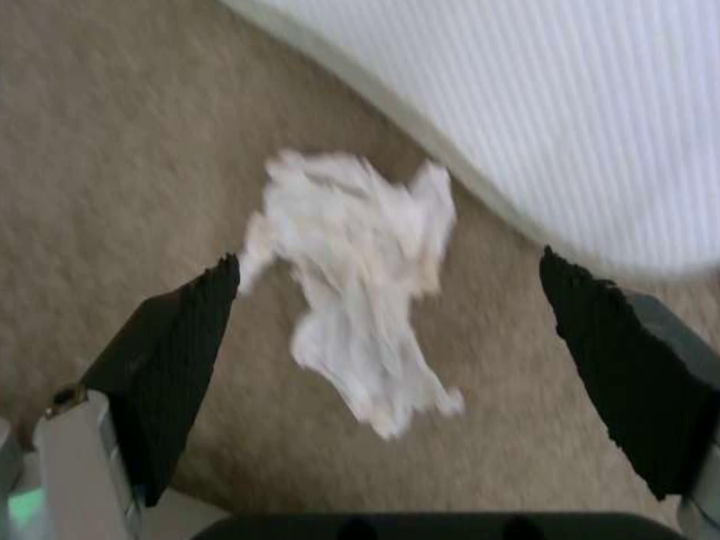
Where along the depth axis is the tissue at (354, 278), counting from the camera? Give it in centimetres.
Roughly 17.1 cm

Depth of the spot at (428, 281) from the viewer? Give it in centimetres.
Roughly 17.0 cm

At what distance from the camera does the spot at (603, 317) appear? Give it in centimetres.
Roughly 9.3 cm

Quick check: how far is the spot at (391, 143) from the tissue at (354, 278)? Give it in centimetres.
Roughly 4.8 cm

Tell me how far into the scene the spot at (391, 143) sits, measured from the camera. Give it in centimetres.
Roughly 16.3 cm

